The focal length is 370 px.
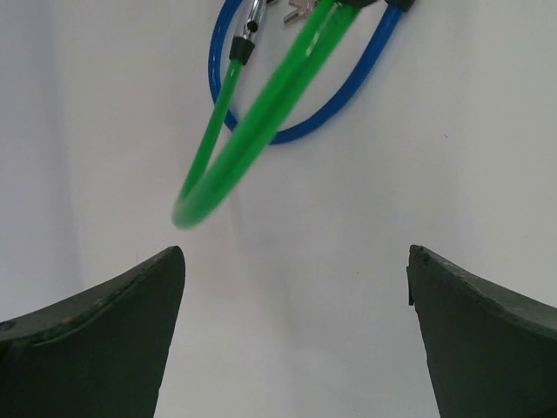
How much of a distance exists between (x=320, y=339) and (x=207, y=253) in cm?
16.7

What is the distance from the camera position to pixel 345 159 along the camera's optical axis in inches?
12.09

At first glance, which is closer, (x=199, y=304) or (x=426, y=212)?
(x=426, y=212)

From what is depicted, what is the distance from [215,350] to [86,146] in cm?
41.1

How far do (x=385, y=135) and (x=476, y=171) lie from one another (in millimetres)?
72

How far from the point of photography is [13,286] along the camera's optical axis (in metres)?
0.603

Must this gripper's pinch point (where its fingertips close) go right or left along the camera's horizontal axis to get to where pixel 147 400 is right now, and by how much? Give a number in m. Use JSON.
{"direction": "left", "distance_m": 0.047}

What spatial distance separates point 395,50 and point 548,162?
0.133 meters

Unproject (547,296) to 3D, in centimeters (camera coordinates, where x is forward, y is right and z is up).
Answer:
(21.8, 16.5, -5.4)

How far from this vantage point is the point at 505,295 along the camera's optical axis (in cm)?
9.2

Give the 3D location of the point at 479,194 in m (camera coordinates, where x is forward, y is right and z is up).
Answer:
(0.241, 0.134, 0.010)

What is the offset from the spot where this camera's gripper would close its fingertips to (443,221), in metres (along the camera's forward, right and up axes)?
(0.108, 0.109, 0.009)

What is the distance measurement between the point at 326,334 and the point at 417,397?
87 mm

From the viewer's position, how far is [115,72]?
55.7 centimetres

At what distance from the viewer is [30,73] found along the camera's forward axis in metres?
0.681

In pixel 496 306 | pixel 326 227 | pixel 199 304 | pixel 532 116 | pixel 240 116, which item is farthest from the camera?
pixel 199 304

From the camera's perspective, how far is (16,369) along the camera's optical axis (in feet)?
0.209

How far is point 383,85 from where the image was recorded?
0.283m

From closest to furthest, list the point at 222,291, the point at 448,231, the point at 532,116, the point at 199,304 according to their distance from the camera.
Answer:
the point at 532,116 → the point at 448,231 → the point at 222,291 → the point at 199,304

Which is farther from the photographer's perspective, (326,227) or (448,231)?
(326,227)

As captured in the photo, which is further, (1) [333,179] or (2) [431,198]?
(1) [333,179]

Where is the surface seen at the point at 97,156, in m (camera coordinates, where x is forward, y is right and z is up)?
(0.602, -0.283, 0.083)

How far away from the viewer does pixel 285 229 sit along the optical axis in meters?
0.352

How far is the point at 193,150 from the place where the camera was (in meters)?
0.441

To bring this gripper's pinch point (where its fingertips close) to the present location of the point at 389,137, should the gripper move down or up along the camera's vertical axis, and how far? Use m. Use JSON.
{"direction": "up", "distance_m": 0.073}

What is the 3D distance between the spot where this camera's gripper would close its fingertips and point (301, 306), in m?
0.209

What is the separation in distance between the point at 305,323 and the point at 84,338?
0.914ft
